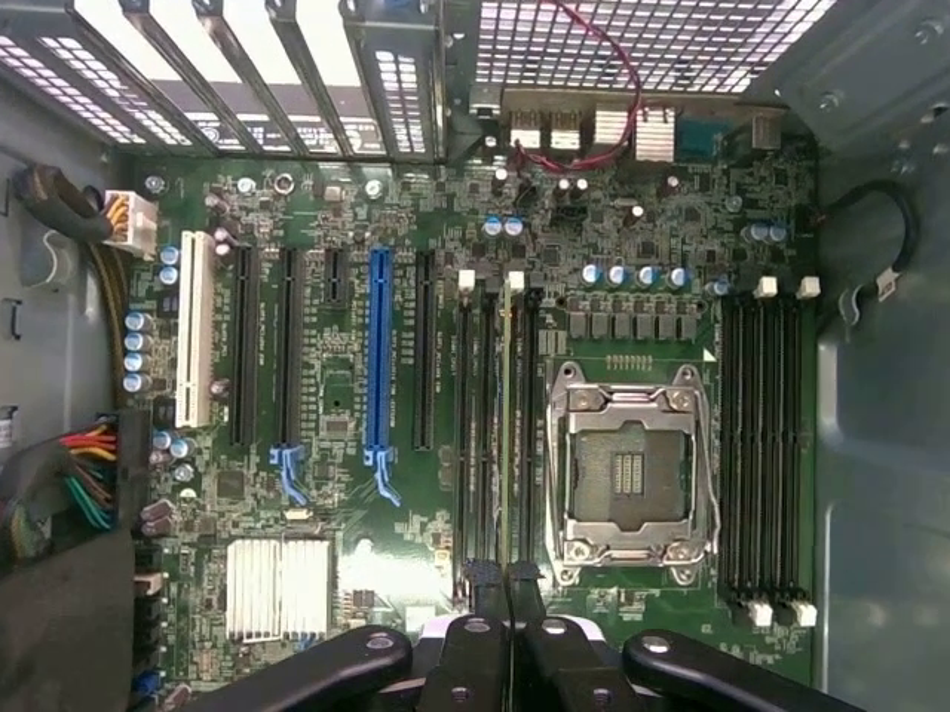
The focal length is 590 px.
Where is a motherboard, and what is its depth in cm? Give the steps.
Location: (407, 374)
Opposite edges: (154, 420), (814, 409)
Apparent size = √((814 - 154)² + (420 - 409)²) = 660 px
Physical size ≈ 30.9 cm
Distance = focal length · physical size / apparent size = 590 · 30.9 / 660 = 27.6 cm
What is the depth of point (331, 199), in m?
0.271
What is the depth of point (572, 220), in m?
0.272
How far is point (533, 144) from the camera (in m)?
0.260
